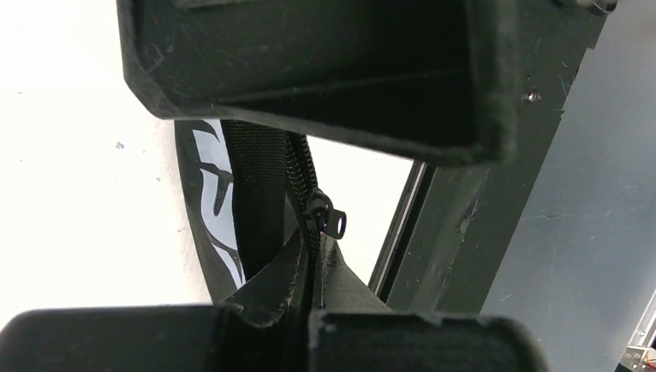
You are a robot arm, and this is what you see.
pixel (146, 244) camera range = 25.6cm.
more distant of pixel (78, 51) / pixel (575, 107) = Pixel (575, 107).
pixel (143, 137) compared to pixel (644, 3), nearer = Pixel (143, 137).
